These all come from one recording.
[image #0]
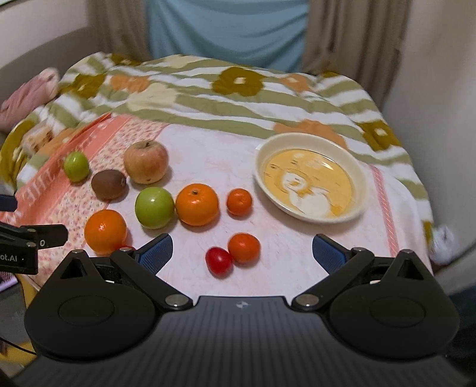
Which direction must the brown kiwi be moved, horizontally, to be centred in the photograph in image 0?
right

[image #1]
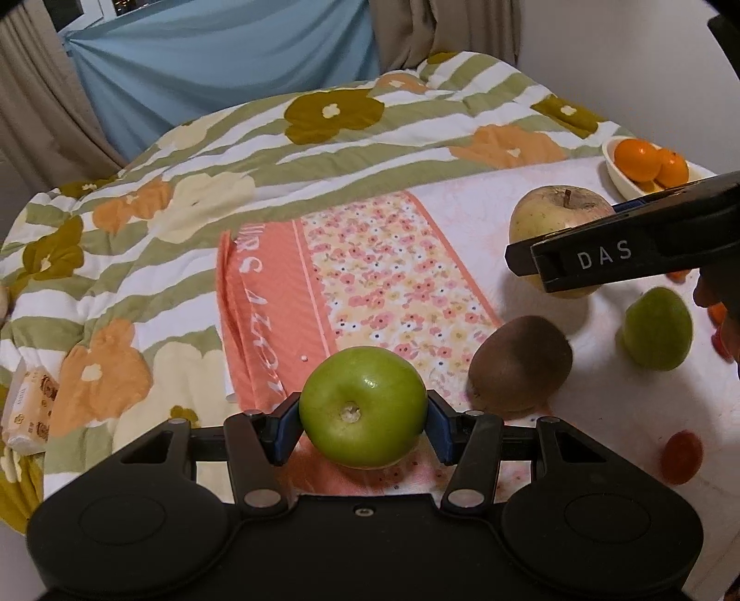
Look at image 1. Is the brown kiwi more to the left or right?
right

